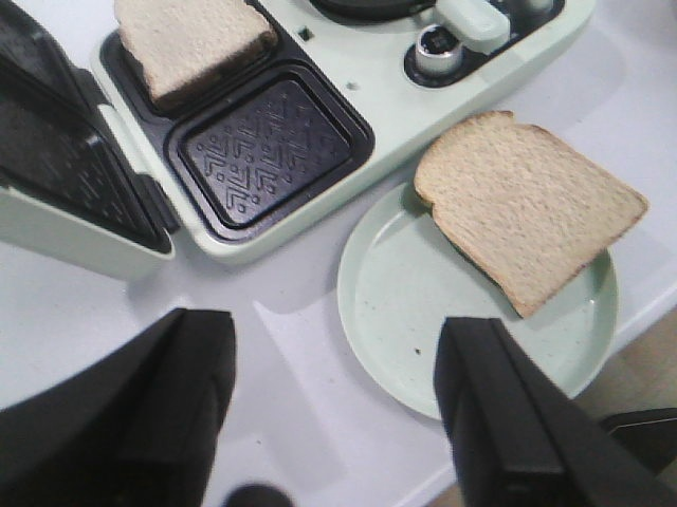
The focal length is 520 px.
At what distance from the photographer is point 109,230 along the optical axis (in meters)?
0.264

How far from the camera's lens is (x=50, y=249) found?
0.812ft

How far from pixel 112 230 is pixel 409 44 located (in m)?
0.261

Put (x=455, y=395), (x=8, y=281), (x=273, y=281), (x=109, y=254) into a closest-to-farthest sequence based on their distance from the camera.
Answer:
(x=455, y=395)
(x=109, y=254)
(x=273, y=281)
(x=8, y=281)

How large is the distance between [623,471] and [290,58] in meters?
0.385

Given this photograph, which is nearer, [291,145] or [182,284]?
[291,145]

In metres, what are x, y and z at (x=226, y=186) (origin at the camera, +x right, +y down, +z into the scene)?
(-0.081, -0.033, 0.377)

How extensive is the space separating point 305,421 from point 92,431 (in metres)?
0.305

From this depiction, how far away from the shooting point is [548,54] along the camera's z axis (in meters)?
0.393

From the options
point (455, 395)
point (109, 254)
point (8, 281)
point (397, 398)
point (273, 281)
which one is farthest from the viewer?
point (8, 281)

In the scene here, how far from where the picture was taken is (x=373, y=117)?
1.247 feet

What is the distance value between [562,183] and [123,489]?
36.2 cm

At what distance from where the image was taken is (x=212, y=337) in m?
0.105

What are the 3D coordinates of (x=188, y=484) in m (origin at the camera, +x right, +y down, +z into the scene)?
(-0.023, 0.038, 0.079)

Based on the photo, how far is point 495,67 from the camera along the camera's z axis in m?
0.382

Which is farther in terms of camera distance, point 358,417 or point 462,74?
point 462,74

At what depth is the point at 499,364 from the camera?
0.096 metres

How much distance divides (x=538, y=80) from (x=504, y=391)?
40.9 centimetres

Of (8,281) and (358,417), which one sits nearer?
(358,417)

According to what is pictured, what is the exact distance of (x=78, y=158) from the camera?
1.016 ft

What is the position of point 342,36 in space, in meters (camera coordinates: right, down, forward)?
(0.002, -0.154, 0.411)

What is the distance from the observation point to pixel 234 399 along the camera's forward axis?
0.371m

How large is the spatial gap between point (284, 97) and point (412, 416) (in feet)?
0.819
